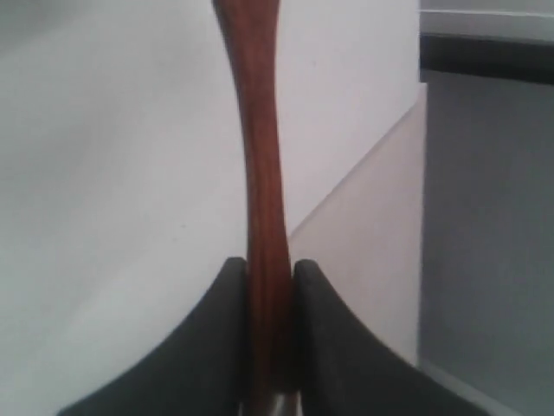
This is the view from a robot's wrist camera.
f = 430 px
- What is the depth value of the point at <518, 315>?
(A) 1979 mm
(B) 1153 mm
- (B)
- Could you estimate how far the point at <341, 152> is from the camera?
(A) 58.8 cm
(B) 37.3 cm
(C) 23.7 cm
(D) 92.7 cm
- (A)
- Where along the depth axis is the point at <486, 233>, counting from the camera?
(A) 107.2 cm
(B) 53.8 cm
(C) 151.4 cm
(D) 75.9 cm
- (A)
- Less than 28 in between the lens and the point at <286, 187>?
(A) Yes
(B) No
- (A)
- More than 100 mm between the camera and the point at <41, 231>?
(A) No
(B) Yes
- (B)
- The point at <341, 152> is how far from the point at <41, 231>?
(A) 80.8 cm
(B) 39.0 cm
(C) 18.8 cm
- (B)
